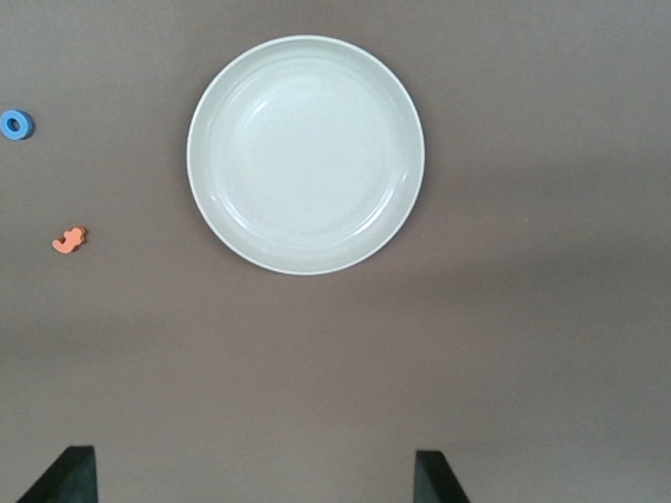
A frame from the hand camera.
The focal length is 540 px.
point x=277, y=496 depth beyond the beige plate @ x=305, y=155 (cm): 11.2
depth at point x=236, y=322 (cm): 51.8
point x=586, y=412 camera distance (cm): 56.6
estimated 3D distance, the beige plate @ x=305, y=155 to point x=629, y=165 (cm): 28.4
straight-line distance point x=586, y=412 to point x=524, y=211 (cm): 22.9
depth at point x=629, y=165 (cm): 49.2
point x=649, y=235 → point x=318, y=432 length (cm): 36.8
